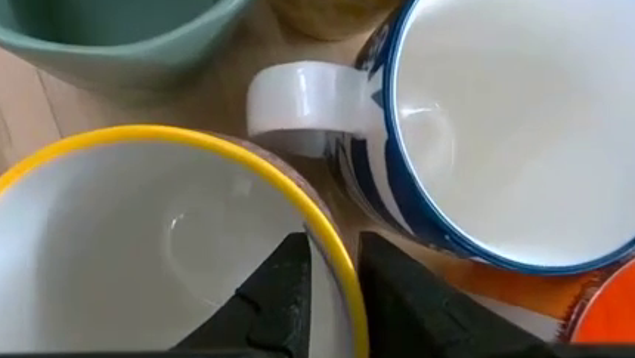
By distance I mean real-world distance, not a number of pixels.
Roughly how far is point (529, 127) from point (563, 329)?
50 mm

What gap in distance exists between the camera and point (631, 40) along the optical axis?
0.407 feet

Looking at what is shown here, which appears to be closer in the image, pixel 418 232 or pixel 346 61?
pixel 418 232

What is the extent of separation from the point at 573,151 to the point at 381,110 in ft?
0.162

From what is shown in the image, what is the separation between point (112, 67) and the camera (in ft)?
0.370

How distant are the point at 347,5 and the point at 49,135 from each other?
16.0cm

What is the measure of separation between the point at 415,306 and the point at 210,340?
1.21 inches

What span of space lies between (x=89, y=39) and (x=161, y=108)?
0.133 ft

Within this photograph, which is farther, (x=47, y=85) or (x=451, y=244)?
(x=47, y=85)

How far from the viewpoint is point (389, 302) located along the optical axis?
81mm

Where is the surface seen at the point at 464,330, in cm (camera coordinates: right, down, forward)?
(2.0, 2.0, 6.6)

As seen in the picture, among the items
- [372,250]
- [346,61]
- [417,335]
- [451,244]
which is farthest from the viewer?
[346,61]

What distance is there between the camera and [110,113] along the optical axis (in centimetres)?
23.4

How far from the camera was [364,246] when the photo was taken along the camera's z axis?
10.0 centimetres

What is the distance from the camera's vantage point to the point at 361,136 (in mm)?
120

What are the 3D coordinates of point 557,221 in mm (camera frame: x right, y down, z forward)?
(56, 10, 116)

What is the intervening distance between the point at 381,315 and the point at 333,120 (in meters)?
0.050

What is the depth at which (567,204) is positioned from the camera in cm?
11.7

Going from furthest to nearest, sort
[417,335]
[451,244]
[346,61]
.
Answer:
[346,61]
[451,244]
[417,335]

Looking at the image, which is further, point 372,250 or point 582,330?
point 582,330

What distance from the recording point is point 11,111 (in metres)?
0.223

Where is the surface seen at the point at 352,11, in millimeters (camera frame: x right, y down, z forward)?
(12, -58, 165)

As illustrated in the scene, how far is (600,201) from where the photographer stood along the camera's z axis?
119 mm
